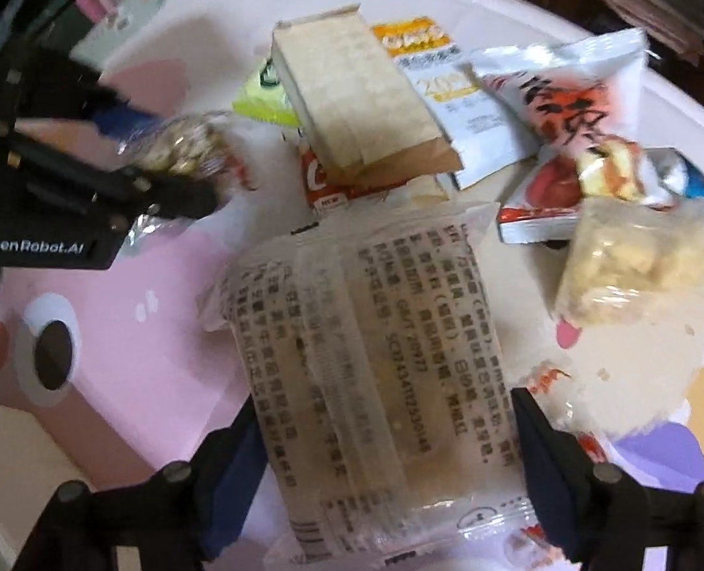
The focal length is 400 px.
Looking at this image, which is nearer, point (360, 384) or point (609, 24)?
point (360, 384)

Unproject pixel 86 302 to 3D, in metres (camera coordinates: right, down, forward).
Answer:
(-0.149, 0.009, 0.186)

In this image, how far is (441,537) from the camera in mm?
87

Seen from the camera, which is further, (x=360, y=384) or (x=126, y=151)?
(x=126, y=151)

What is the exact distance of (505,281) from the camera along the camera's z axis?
17.0 cm

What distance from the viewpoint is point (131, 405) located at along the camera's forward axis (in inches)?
6.62

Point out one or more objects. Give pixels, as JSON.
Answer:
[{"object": "large clear-wrapped cake pack", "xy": [371, 355]}]

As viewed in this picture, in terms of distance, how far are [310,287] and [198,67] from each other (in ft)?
0.707

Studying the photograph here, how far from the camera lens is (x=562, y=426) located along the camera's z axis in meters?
0.149

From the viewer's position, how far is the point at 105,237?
10.4 centimetres

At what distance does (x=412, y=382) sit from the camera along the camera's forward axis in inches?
3.65

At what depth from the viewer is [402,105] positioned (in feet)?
0.563

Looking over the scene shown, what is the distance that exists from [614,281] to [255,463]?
0.464 ft

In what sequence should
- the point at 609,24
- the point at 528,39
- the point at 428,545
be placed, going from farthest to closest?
the point at 609,24 > the point at 528,39 > the point at 428,545

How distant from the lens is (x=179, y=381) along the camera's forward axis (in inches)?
6.69

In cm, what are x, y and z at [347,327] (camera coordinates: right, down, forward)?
(-0.1, 1.0, 9.8)

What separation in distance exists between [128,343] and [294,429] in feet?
0.428
